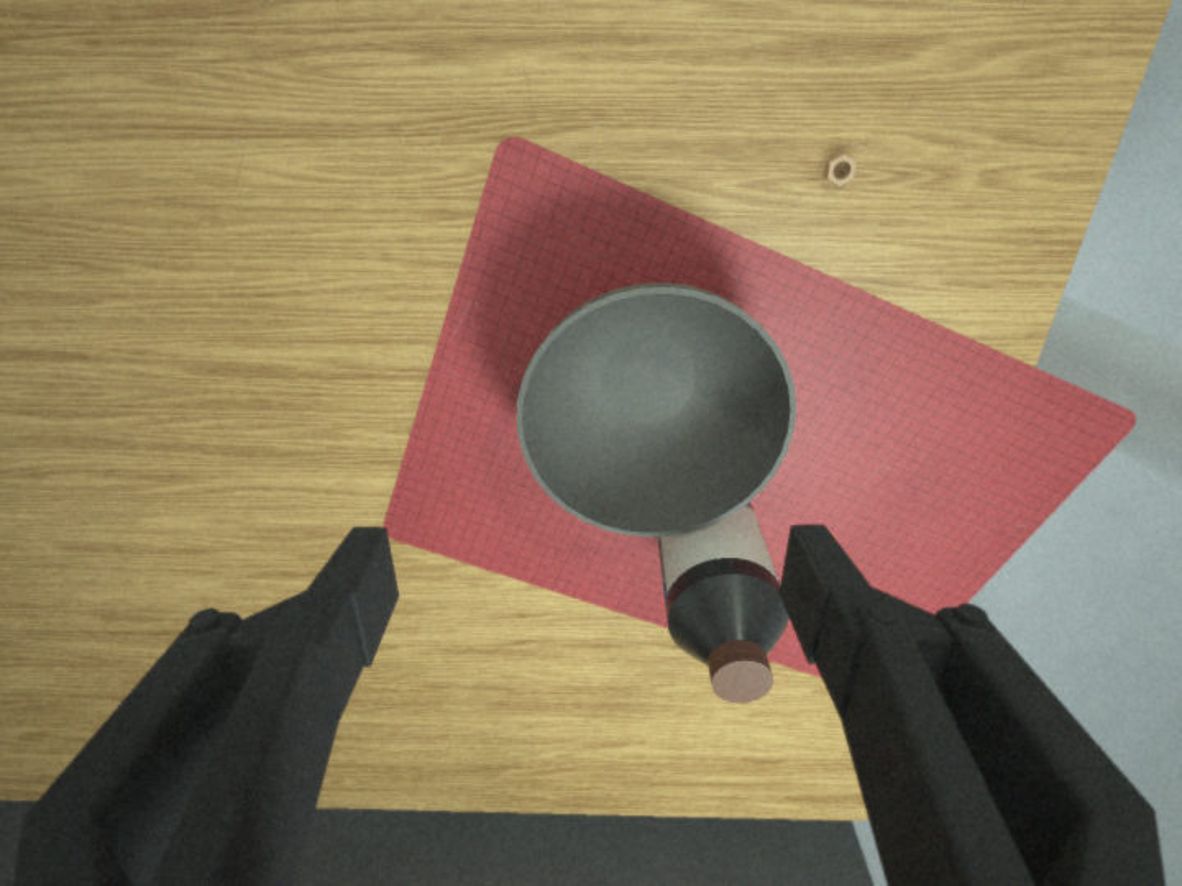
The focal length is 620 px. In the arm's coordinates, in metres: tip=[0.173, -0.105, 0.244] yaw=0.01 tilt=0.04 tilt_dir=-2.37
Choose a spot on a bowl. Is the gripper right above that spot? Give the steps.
Bowl: at (655, 411)
Going straight down, the gripper lands at: (599, 305)
Gap right in the picture ≈ 0.034 m
Gap up in the picture ≈ -0.073 m
Picture right, in the arm's axes = (cos(yaw), sin(yaw)) = (cos(0.01), sin(0.01)) = (1.000, 0.010)
Picture up, in the arm's axes = (-sin(yaw), cos(yaw)) = (-0.010, 1.000)
Move = gap right × picture right + gap up × picture up = 0.034 × (1.000, 0.010) + (-0.073) × (-0.010, 1.000) = (0.035, -0.073) m
Target = tip + move = (0.173, -0.105) + (0.035, -0.073) = (0.208, -0.178) m
Length of the move = √(0.035² + (-0.073)²) = 0.081 m
Lined up (within 0.02 m)? 0.081 ≥ 0.02, so no
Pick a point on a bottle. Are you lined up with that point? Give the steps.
Bottle: at (724, 602)
Going straight down, the gripper lands at: (599, 305)
Gap right in the picture ≈ 0.065 m
Gap up in the picture ≈ -0.134 m
Picture right, in the arm's axes = (cos(yaw), sin(yaw)) = (cos(0.01), sin(0.01)) = (1.000, 0.010)
Picture up, in the arm's axes = (-sin(yaw), cos(yaw)) = (-0.010, 1.000)
Move = gap right × picture right + gap up × picture up = 0.065 × (1.000, 0.010) + (-0.134) × (-0.010, 1.000) = (0.066, -0.133) m
Target = tip + move = (0.173, -0.105) + (0.066, -0.133) = (0.239, -0.238) m
Length of the move = √(0.066² + (-0.133)²) = 0.148 m
Lined up (within 0.02 m)? 0.148 ≥ 0.02, so no
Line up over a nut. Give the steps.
Nut: at (847, 173)
Going straight down, the gripper lands at: (599, 305)
Gap right in the picture ≈ 0.125 m
Gap up in the picture ≈ 0.059 m
Picture right, in the arm's axes = (cos(yaw), sin(yaw)) = (cos(0.01), sin(0.01)) = (1.000, 0.010)
Picture up, in the arm's axes = (-sin(yaw), cos(yaw)) = (-0.010, 1.000)
Move = gap right × picture right + gap up × picture up = 0.125 × (1.000, 0.010) + 0.059 × (-0.010, 1.000) = (0.124, 0.060) m
Target = tip + move = (0.173, -0.105) + (0.124, 0.060) = (0.297, -0.045) m
Length of the move = √(0.124² + 0.060²) = 0.138 m
Lined up before moving (within 0.02 m)? 0.138 ≥ 0.02, so no
